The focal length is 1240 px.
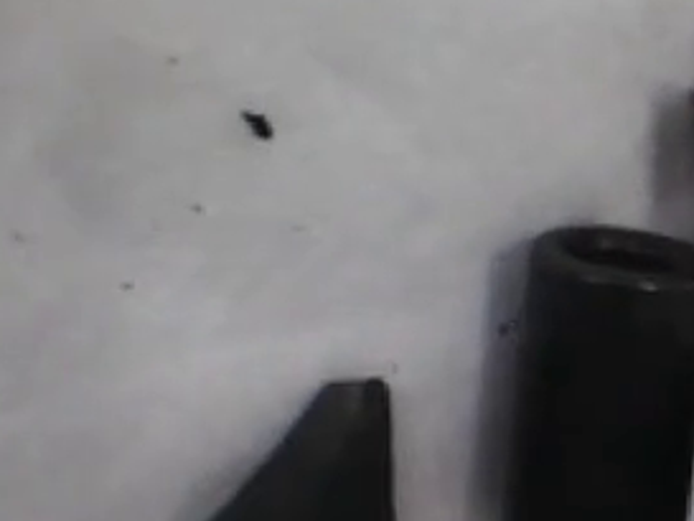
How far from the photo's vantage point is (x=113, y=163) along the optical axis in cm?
11.5

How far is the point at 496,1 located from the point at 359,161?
20mm

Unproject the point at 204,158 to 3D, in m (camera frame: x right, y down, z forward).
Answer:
(-0.013, -0.009, 0.117)

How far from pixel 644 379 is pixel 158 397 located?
4.5 centimetres

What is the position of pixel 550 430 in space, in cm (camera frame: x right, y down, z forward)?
(1.8, 1.5, 11.5)

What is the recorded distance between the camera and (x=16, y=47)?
0.110m

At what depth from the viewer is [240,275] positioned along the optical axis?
122 millimetres

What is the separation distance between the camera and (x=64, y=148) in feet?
0.373

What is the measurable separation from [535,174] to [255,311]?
0.100ft

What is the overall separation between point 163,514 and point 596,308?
0.155ft

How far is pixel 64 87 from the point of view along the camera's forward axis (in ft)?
0.367

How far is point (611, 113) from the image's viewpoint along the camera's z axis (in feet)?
0.411

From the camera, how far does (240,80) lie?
0.378 feet

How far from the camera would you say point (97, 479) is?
12.5 cm

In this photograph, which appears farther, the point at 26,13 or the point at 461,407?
the point at 461,407

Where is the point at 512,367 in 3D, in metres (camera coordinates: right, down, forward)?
(0.017, 0.011, 0.133)

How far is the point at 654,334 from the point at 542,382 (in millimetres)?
12

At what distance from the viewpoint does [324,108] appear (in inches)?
4.64
